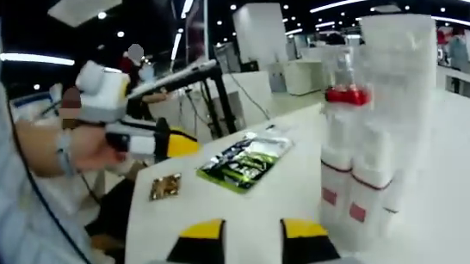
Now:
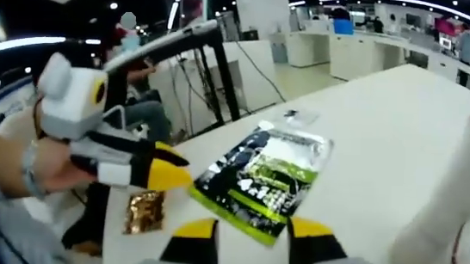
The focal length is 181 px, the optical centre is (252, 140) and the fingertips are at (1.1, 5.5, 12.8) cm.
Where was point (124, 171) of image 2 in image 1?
[150, 142]
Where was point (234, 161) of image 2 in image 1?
[227, 155]
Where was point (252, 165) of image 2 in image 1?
[238, 156]
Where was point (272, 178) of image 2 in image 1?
[250, 162]
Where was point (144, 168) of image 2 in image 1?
[164, 140]
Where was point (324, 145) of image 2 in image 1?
[287, 143]
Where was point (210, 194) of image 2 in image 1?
[210, 173]
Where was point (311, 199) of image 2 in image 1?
[273, 171]
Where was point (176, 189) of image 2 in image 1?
[188, 170]
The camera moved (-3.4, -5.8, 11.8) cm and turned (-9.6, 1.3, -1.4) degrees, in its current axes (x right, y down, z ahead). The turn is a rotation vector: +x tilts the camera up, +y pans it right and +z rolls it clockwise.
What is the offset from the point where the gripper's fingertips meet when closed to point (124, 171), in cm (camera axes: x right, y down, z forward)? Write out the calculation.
In image 1: (150, 142)
Lens distortion: too large to triangulate
Depth by eye ≈ 13.8 cm
Right of the camera ≈ -12.2 cm
Down from the camera ≈ 3.0 cm
From the fingertips = (right, down, depth) - fingertips = (-12.2, 3.0, 13.8) - (1.1, 5.5, 12.8) = (-13.3, -2.5, 1.0) cm
Would the fingertips close on that exact spot? no
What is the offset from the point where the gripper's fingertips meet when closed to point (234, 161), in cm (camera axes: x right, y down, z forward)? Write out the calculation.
In image 1: (227, 155)
Lens distortion: small
Corrected for the turn = (227, 155) rotated by (9.6, -1.3, 1.4) degrees = (223, 124)
Shift in y = 124 - 161 = -37 px
Pixels from centre = 124 - 140 = -16 px
Depth = (focal length · move down - pixels from centre · move ahead) / shift = (181 · (-5.8) - (-16) · 11.8) / (-37) = (-1049.8 - (-188.8)) / (-37) = -861 / (-37) = 23.3 cm
Right of the camera = (x - centre x) · depth / focal length = (234 - 252) · 23.3 / 181 = -2.3 cm
Down from the camera = (y - centre y) · depth / focal length = (161 - 140) · 23.3 / 181 = 2.7 cm
From the fingertips = (right, down, depth) - fingertips = (-2.3, 2.7, 23.3) - (1.1, 5.5, 12.8) = (-3.4, -2.8, 10.5) cm
Would the fingertips close on that exact spot? no
